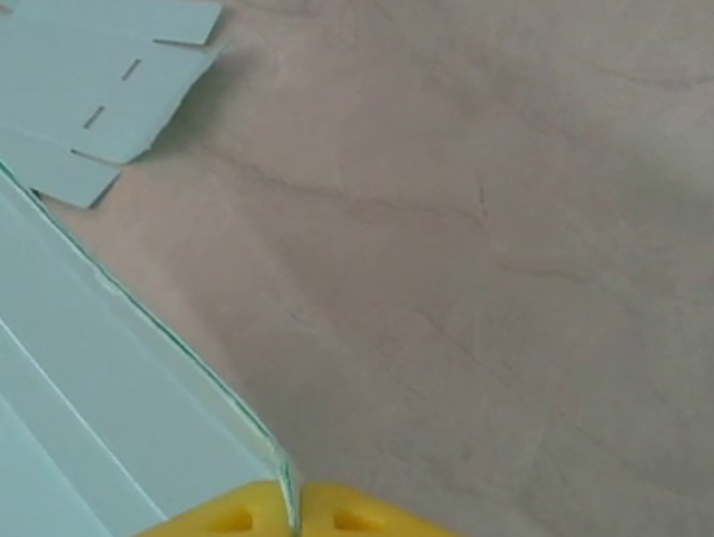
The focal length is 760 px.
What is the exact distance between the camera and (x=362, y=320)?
1.232ft

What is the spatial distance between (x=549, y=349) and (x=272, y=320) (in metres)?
0.134

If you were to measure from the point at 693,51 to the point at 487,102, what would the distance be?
0.113 metres

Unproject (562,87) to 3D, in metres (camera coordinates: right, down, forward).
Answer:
(0.114, -0.101, 0.430)

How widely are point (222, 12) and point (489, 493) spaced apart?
0.367m

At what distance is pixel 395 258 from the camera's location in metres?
0.391

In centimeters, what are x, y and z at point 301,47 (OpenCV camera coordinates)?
(-3.7, -14.4, 48.6)

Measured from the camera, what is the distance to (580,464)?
32.4cm

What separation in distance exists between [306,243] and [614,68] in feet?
0.649

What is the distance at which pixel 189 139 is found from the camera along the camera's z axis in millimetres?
460

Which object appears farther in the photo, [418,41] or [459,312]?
[418,41]

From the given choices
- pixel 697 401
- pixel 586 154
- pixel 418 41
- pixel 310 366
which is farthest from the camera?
pixel 418 41

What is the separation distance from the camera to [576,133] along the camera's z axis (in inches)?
16.23

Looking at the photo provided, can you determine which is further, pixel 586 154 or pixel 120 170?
pixel 120 170

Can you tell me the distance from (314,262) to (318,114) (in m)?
0.105

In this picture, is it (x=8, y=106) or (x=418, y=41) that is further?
(x=8, y=106)

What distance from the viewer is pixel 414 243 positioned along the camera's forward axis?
1.291 ft

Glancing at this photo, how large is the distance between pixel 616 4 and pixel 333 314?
254mm

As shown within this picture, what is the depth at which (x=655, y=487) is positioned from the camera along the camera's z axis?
31.5 centimetres

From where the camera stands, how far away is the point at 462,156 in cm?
41.7

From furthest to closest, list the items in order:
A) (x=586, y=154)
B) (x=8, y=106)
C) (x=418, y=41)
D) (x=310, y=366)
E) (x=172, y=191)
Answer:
(x=8, y=106) > (x=418, y=41) > (x=172, y=191) > (x=586, y=154) > (x=310, y=366)

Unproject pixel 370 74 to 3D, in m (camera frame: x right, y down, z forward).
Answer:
(0.008, -0.119, 0.462)

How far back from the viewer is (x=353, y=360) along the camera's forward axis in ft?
1.199
